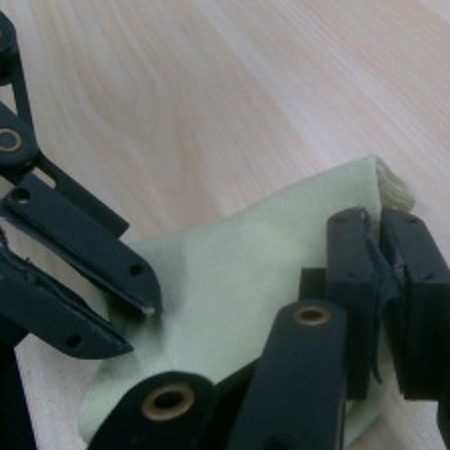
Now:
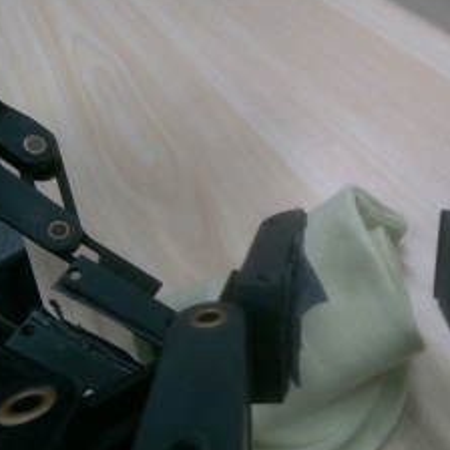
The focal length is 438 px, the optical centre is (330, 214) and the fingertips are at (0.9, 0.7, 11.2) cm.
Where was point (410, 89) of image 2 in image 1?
[425, 45]
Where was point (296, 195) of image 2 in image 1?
[289, 147]
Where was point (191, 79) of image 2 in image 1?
[181, 5]
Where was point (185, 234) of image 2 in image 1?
[160, 176]
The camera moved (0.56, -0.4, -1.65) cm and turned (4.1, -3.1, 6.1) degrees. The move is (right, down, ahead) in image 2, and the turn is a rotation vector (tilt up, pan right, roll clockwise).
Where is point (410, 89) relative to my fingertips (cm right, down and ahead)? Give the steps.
Match in image 1: (425, 45)
Lens distortion: small
Without the rotation = (425, 45) rotated by (-4.1, 3.1, -6.1) degrees = (431, 68)
Shift in x = 431 - 410 = 21 px
Pixels from centre = 431 - 330 = 101 px
Depth = (focal length * move right - pixels from centre * move ahead) / shift = (438 * 0.56 - 101 * (-1.65)) / 21 = (245.28 - (-166.65)) / 21 = 411.93 / 21 = 19.6 cm
Right of the camera = (x - centre x) * depth / focal length = (410 - 330) * 19.6 / 438 = 3.6 cm
Down from the camera = (y - centre y) * depth / focal length = (89 - 214) * 19.6 / 438 = -5.6 cm
From the fingertips = (right, down, depth) - fingertips = (3.6, -5.6, 19.6) - (0.9, 0.7, 11.2) = (2.7, -6.3, 8.4) cm
If I closed now, would that point be between the fingertips? no
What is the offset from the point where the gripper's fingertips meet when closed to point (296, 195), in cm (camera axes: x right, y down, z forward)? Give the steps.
Match in image 1: (289, 147)
Lens distortion: small
Without the rotation = (289, 147) rotated by (-4.1, 3.1, -6.1) degrees = (308, 182)
Shift in y = 182 - 195 = -13 px
Pixels from centre = 182 - 214 = -32 px
Depth = (focal length * move down - pixels from centre * move ahead) / shift = (438 * (-0.4) - (-32) * (-1.65)) / (-13) = (-175.2 - 52.8) / (-13) = -228 / (-13) = 17.5 cm
Right of the camera = (x - centre x) * depth / focal length = (296 - 330) * 17.5 / 438 = -1.4 cm
Down from the camera = (y - centre y) * depth / focal length = (195 - 214) * 17.5 / 438 = -0.8 cm
From the fingertips = (right, down, depth) - fingertips = (-1.4, -0.8, 17.5) - (0.9, 0.7, 11.2) = (-2.3, -1.5, 6.3) cm
If I closed now, would that point be between the fingertips? no
